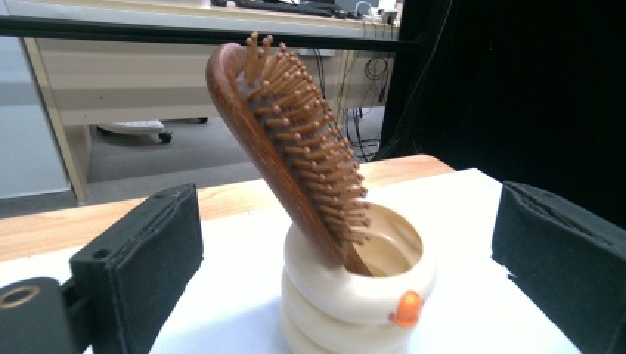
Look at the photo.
Q: Estimate the camera's range to the surface at (x=208, y=101).
(A) 134.9 cm (B) 83.0 cm
A: (A) 134.9 cm
Q: Could you estimate how far the surface at (x=443, y=47) is from the camera?
(A) 126.5 cm (B) 70.0 cm
A: (A) 126.5 cm
Q: Compute the depth of the surface at (x=533, y=328) in camera coordinates.
(A) 16.0 cm (B) 28.3 cm
A: (B) 28.3 cm
Q: Is the distance from the camera to the surface at (x=424, y=213) greater than the distance to the surface at (x=143, y=297)?
(A) Yes (B) No
A: (A) Yes
Q: Please report the distance between the lens and the surface at (x=415, y=143).
(A) 304.4 cm (B) 624.8 cm (C) 148.3 cm (D) 1282.5 cm
A: (C) 148.3 cm
